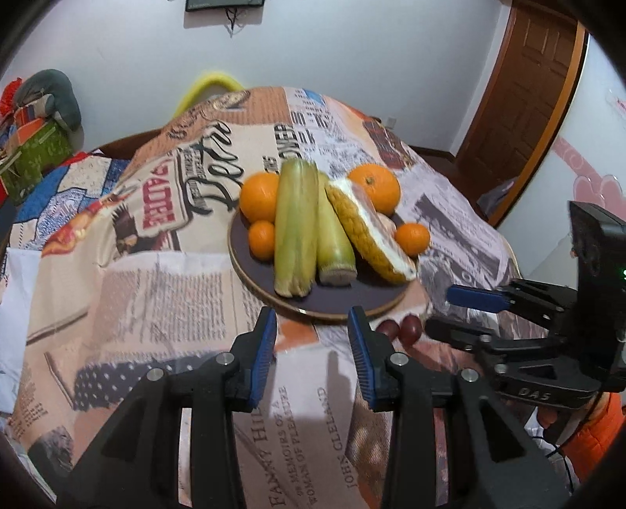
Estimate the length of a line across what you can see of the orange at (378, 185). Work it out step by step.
Physical size ≈ 6.0 cm
Endpoints: (361, 165), (396, 206)
Apparent size = √((396 - 361)² + (206 - 165)²) = 54 px
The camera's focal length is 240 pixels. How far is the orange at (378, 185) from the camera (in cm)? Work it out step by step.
Depth = focal length × physical size / apparent size = 240 × 6.0 / 54 = 26.7 cm
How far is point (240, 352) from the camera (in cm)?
8.5
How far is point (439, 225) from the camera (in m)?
0.305
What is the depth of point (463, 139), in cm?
179.5
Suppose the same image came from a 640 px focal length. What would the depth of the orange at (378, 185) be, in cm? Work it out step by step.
Depth = focal length × physical size / apparent size = 640 × 6.0 / 54 = 71.1 cm
